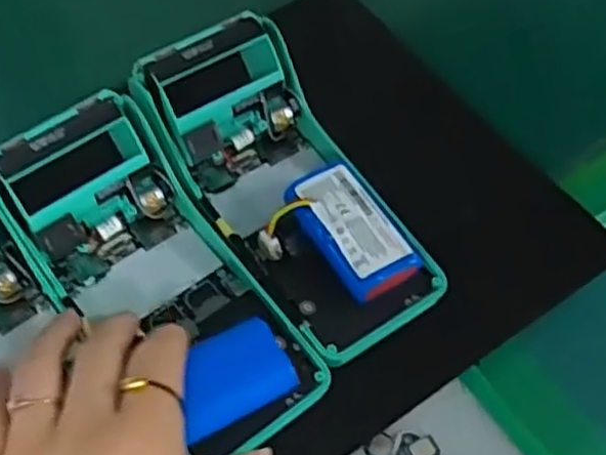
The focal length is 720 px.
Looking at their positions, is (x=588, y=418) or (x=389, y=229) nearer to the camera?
(x=389, y=229)

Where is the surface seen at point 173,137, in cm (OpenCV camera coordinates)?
(-6.2, -4.2, 34.9)

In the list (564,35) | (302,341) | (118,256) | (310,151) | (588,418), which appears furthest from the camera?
(564,35)

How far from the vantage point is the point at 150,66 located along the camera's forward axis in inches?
13.47

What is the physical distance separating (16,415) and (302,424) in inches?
4.62

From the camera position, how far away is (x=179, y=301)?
0.34 meters

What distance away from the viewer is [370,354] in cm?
32.5

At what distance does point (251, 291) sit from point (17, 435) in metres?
0.12

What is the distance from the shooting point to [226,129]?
0.37 meters

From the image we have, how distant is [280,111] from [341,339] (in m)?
0.12

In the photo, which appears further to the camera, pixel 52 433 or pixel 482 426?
pixel 482 426

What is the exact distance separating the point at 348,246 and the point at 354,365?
0.175 ft

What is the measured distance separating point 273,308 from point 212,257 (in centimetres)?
4.6

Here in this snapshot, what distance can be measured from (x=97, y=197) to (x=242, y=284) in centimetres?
7.6

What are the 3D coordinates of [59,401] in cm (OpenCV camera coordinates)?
(-8.9, 6.3, 25.8)

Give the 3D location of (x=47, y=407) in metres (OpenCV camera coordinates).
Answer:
(-0.093, 0.065, 0.257)

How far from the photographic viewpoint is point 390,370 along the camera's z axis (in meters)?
0.33

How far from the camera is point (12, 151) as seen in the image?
1.015 feet

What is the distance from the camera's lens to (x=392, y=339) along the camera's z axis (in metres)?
0.33

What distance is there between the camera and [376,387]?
322 mm

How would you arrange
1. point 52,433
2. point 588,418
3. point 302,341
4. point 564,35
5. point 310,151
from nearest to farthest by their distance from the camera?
point 52,433 → point 302,341 → point 310,151 → point 588,418 → point 564,35

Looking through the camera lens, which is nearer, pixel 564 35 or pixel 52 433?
pixel 52 433

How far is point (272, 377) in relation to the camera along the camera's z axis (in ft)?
0.97
